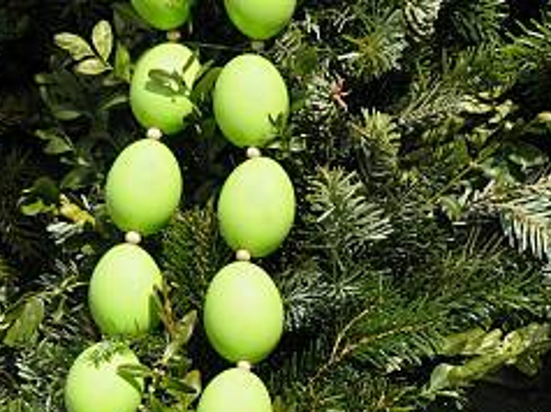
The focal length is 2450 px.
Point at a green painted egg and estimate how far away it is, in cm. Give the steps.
Location: (244, 313)
Edges: (239, 262), (246, 359)
Size in the image = √((246 - 239)² + (359 - 262)²) = 97 px
True size ≈ 6.0 cm
Depth = focal length · true size / size in the image = 2450 · 6.0 / 97 = 151.5 cm
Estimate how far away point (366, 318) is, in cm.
155.0
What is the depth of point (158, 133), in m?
1.54
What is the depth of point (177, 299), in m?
1.54
